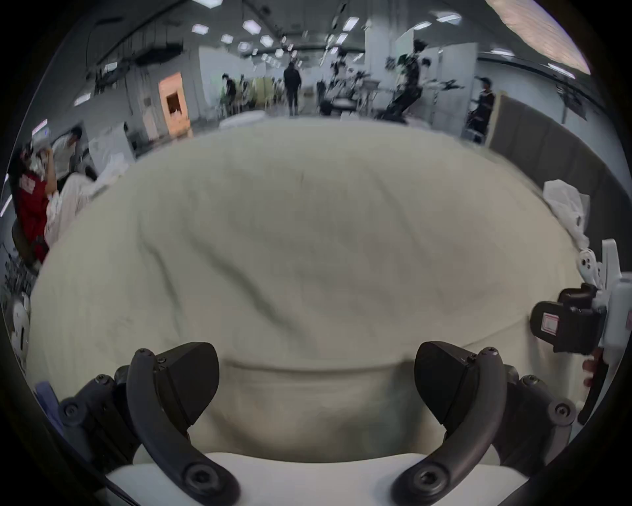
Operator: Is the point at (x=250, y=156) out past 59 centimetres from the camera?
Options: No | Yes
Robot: No
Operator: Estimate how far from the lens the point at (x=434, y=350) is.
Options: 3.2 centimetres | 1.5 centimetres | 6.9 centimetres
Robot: 6.9 centimetres
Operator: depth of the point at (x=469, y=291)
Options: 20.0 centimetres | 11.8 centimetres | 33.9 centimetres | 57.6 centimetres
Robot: 11.8 centimetres
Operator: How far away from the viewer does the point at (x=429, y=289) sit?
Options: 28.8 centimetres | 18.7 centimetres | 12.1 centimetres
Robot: 12.1 centimetres
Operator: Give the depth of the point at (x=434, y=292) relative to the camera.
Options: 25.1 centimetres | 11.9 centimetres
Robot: 11.9 centimetres
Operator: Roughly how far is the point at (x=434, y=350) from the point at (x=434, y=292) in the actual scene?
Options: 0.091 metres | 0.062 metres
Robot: 0.062 metres
